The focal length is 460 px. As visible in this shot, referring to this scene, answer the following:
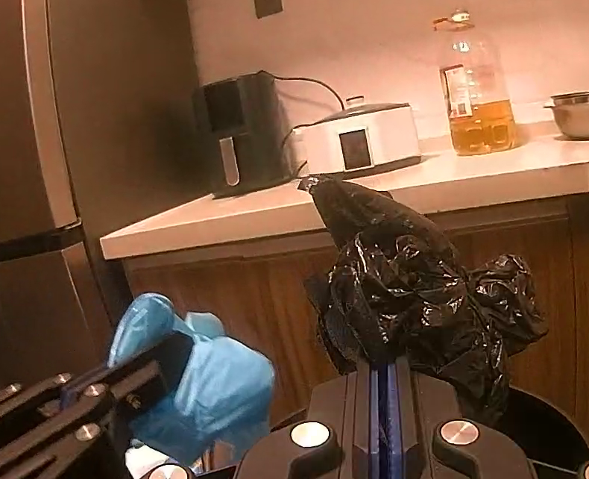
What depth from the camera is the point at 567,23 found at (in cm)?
99.9

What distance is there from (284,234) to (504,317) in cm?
72.0

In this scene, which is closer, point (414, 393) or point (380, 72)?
point (414, 393)

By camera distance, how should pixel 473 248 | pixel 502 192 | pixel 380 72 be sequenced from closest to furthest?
pixel 502 192
pixel 473 248
pixel 380 72

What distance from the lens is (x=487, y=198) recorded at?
0.679 metres

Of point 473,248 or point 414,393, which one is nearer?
point 414,393

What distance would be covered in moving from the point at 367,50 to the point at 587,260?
33.89 inches

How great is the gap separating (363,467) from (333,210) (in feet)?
0.272

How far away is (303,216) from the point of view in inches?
31.63

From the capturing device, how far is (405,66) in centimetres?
119.3

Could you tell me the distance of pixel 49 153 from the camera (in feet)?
2.859

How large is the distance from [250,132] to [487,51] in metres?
0.621

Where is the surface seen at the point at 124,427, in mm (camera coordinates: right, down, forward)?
(-51, 53, 118)

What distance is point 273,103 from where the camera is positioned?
1.227 meters

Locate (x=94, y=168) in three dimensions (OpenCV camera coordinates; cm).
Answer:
(-47.1, -16.0, 99.5)

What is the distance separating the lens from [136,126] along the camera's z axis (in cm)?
113.9

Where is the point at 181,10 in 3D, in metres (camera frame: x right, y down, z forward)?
(-0.392, -0.727, 1.333)

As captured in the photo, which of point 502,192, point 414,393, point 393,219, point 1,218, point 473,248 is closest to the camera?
point 414,393

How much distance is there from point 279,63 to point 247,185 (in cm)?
43.4

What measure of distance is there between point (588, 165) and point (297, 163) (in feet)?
2.756

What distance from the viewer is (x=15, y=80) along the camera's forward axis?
0.825 meters

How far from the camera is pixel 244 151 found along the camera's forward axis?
3.802ft

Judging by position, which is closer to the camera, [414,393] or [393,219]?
[414,393]
